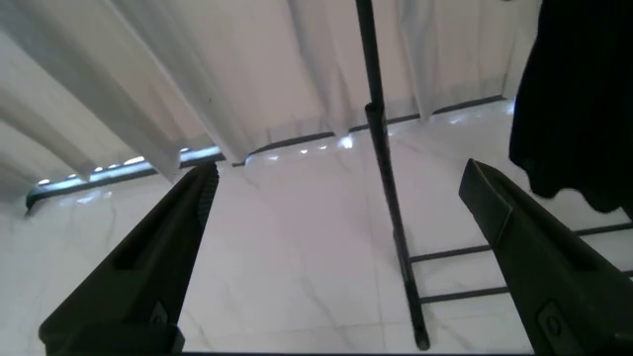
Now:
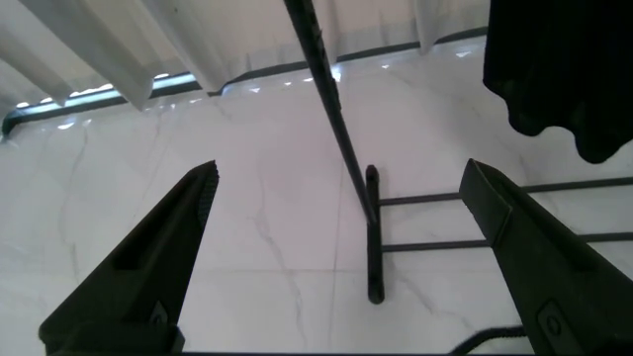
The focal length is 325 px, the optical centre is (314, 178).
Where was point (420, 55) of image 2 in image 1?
[421, 124]
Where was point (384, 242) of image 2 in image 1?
[421, 295]
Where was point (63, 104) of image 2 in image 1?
[88, 179]
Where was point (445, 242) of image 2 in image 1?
[473, 290]
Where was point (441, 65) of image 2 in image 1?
[440, 133]
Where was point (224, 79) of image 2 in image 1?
[246, 151]
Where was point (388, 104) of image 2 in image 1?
[400, 169]
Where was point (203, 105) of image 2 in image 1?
[228, 175]
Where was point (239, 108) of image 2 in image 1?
[264, 176]
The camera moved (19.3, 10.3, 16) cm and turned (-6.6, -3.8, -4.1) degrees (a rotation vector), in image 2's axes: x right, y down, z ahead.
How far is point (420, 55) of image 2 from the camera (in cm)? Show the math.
Same point in image 1: (421, 124)
Lens distortion: small
With the camera's turn undone = (421, 124) rotated by (6.6, 3.8, 4.1) degrees = (454, 92)
Shift in y = 92 − 55 = 37 px
Pixels from centre = 92 − 178 = -86 px
Depth = (focal length × move down − pixels from centre × move ahead) ÷ shift = (325 × 10.3 − (-86) × 16) ÷ 37 = (3347.5 − (-1376)) ÷ 37 = 4723.5 ÷ 37 = 127.7 cm
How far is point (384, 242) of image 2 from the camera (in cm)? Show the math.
Same point in image 1: (421, 295)
Lens distortion: small
With the camera's turn undone = (421, 295) rotated by (6.6, 3.8, 4.1) degrees = (434, 264)
Shift in x = 434 − 384 = 50 px
Pixels from centre = 434 − 314 = 120 px
Depth = (focal length × move right − pixels from centre × move ahead) ÷ shift = (325 × 19.3 − 120 × 16) ÷ 50 = (6272.5 − 1920) ÷ 50 = 4352.5 ÷ 50 = 87.0 cm
